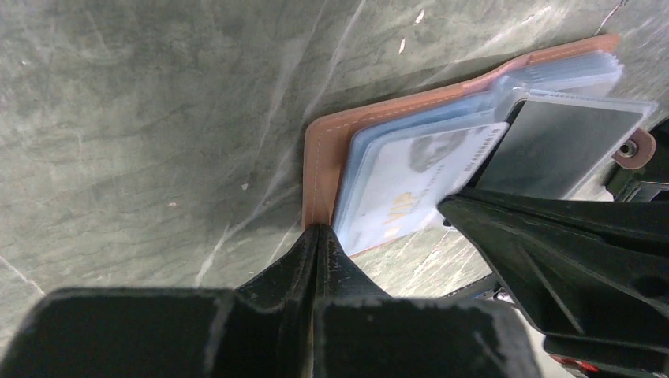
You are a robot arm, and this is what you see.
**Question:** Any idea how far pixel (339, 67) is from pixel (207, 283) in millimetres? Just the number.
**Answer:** 106

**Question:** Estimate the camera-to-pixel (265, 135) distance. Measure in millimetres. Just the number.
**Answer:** 104

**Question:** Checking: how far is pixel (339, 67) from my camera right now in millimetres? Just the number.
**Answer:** 98

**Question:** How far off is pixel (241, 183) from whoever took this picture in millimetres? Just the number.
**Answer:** 113

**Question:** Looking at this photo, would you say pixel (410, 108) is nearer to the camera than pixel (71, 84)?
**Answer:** No

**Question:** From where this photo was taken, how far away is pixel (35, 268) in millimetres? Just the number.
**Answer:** 98

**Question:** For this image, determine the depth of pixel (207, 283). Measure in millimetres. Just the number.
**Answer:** 147

